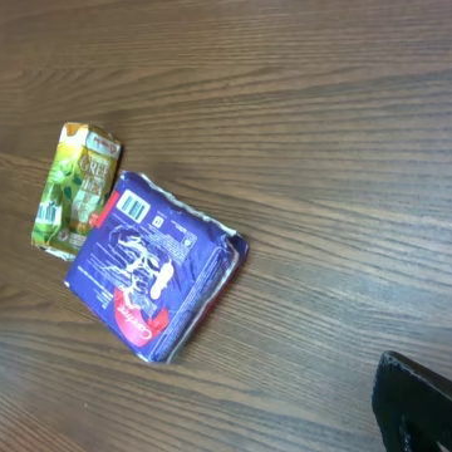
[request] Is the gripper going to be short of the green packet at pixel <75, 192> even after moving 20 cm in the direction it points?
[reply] yes
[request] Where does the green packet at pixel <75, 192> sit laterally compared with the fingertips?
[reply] 0.103 m to the left
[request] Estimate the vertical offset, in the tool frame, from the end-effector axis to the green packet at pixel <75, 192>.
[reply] 0.073 m down
